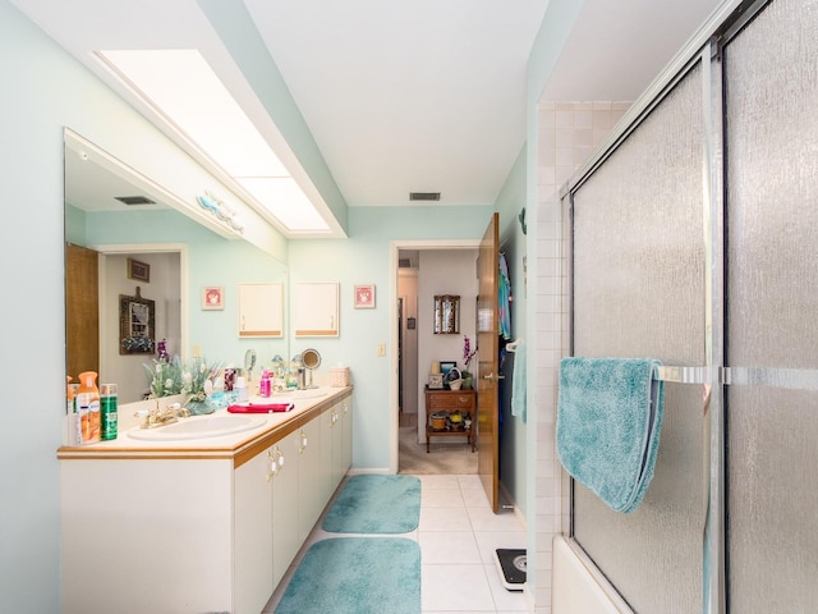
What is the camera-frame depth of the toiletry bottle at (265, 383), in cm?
283.4
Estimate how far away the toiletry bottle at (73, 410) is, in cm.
136.2
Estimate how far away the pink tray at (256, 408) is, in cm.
207.4
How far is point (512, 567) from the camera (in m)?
2.053
